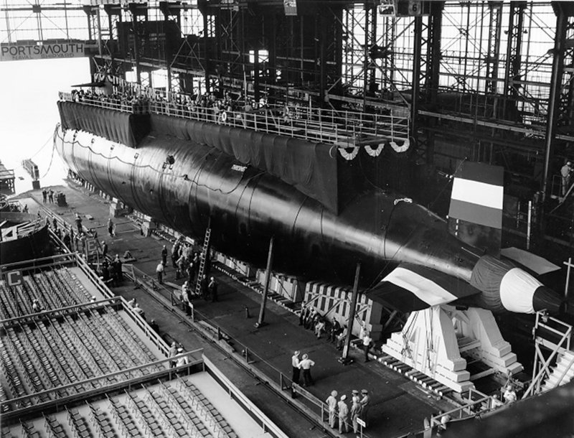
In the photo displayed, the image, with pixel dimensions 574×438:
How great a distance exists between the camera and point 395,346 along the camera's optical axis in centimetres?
2381

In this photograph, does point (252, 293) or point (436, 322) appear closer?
point (436, 322)

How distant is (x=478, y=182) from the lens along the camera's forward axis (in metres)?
20.6

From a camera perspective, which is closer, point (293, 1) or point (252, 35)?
point (293, 1)

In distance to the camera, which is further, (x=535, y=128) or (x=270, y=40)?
(x=270, y=40)

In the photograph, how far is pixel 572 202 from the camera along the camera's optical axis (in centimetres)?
2600

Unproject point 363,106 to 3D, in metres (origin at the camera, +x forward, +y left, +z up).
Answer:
(34.84, -4.22, 6.20)

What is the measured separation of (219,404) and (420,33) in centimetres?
1981

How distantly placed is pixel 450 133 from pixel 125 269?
1878 centimetres

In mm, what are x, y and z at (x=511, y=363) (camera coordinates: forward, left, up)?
(22578, -8044, -5170)

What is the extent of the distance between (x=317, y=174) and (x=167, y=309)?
9.98 meters

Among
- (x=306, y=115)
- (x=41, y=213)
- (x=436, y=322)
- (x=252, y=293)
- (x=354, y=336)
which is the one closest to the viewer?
(x=436, y=322)

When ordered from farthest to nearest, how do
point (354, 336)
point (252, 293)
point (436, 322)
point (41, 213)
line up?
point (41, 213) > point (252, 293) > point (354, 336) > point (436, 322)

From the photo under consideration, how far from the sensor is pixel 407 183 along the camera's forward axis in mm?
27141

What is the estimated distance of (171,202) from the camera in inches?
1374

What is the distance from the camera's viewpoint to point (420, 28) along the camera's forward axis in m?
28.7

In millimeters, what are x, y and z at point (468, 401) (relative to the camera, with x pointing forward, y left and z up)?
(20766, -5959, -5982)

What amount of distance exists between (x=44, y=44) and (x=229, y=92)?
23.2 m

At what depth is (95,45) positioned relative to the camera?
6669 centimetres

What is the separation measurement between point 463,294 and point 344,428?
19.1 feet

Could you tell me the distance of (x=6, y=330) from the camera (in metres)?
23.1

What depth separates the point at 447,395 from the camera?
21406 millimetres

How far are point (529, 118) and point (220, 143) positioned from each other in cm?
1873
